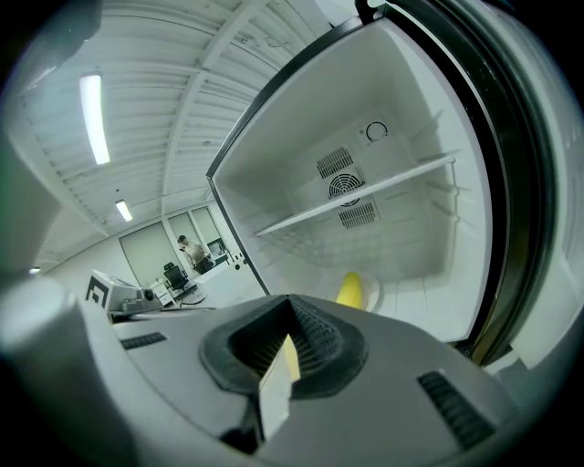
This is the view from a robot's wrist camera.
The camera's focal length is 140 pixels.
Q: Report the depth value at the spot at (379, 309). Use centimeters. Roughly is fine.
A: ~25 cm.
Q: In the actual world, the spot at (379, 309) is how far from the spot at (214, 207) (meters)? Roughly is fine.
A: ~5.71 m.
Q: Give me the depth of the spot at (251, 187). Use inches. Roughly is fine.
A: ~13 in.
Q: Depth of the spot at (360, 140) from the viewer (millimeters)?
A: ~256 mm.
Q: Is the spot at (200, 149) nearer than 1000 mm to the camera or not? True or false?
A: False.
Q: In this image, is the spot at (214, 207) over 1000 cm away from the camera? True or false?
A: False.
